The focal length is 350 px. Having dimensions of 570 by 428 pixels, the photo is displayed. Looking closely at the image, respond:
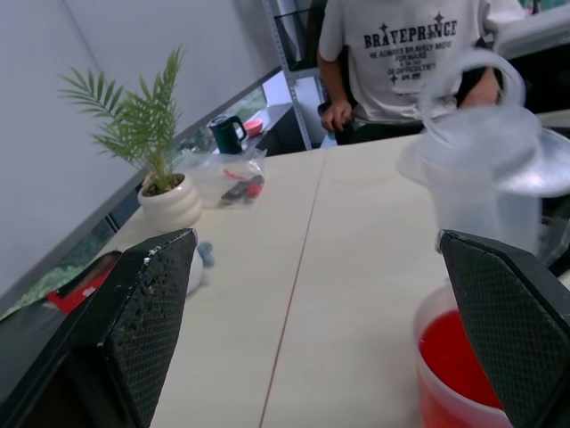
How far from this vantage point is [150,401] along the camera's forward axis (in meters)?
0.069

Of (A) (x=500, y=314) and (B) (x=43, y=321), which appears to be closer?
(A) (x=500, y=314)

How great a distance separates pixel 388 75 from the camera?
3.240 ft

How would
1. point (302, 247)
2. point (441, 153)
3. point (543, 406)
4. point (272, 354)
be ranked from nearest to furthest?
point (543, 406) < point (441, 153) < point (272, 354) < point (302, 247)

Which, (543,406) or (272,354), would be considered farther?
(272,354)

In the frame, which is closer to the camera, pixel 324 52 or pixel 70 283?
pixel 70 283

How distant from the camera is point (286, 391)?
0.315m

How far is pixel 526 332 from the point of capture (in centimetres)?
6.6

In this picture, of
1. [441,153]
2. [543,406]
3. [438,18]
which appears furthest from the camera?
[438,18]

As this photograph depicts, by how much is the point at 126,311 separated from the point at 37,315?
509 millimetres

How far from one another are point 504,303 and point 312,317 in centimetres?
31.9

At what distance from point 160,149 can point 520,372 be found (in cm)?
55.0

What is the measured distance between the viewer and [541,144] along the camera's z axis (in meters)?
0.116

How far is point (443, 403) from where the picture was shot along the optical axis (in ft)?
0.615

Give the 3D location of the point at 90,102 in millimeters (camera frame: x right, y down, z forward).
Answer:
(-279, -162, 494)

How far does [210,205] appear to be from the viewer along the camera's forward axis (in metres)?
0.622

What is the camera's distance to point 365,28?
947mm

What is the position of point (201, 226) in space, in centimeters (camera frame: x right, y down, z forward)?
(-14.0, 1.7, 58.1)

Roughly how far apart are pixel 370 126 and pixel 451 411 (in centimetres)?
97.7

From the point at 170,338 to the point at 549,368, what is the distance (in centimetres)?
7.5

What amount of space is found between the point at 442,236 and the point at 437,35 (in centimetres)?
100.9

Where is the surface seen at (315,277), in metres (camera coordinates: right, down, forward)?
(0.036, 0.075, 0.426)

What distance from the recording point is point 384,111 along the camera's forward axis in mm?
1045
